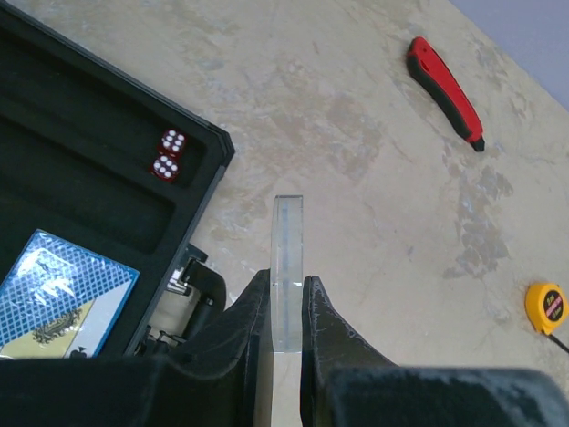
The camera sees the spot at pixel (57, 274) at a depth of 0.247 m.
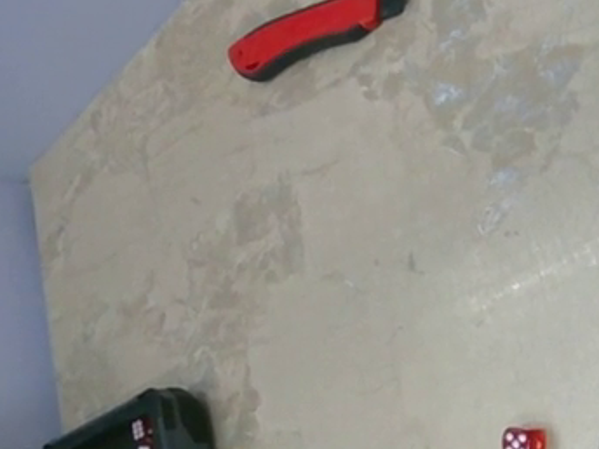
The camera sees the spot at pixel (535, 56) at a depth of 0.452 m.
